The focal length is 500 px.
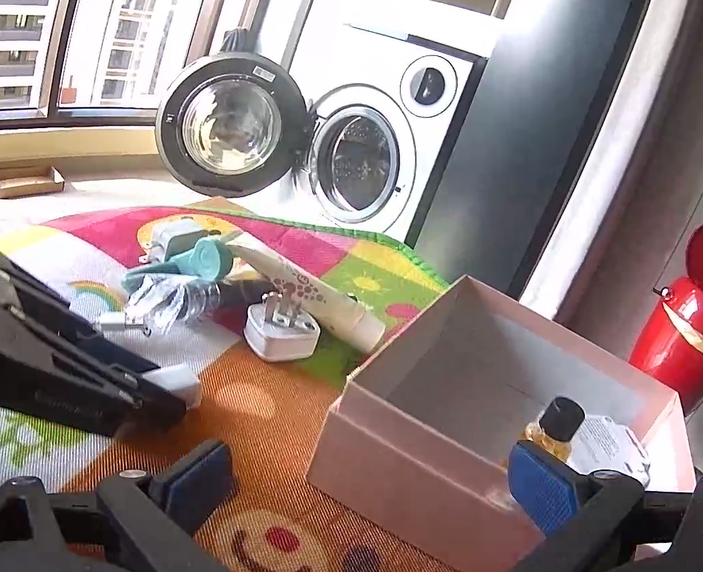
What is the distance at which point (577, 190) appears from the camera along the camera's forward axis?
112.4 cm

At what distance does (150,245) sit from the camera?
373mm

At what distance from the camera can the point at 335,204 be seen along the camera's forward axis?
167.6cm

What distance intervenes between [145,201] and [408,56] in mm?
1141

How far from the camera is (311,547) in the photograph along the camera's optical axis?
0.21 metres

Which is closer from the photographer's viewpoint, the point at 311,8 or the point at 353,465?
the point at 353,465

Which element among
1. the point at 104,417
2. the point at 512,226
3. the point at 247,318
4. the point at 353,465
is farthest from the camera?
the point at 512,226

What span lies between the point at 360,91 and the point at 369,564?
1.50m

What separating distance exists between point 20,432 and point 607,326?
1444 mm

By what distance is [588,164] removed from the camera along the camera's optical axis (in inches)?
43.25

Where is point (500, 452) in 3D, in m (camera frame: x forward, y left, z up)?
(0.312, -0.099, -0.110)

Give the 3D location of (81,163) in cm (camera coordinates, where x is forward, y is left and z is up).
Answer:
(192.6, 117.6, 55.2)

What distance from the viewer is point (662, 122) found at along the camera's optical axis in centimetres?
110.6

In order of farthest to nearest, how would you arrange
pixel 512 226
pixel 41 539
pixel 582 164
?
pixel 512 226, pixel 582 164, pixel 41 539

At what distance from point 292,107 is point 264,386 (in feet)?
4.82

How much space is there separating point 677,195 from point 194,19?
2131 mm

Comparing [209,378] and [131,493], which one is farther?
[209,378]

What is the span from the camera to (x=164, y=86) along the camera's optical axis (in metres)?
2.23

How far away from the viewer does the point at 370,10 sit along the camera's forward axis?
4.896ft

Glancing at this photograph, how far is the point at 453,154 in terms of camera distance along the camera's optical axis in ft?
4.39

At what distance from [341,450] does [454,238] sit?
1.20m

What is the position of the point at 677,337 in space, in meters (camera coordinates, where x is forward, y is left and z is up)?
(0.994, -0.762, -0.107)

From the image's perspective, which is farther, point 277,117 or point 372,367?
point 277,117
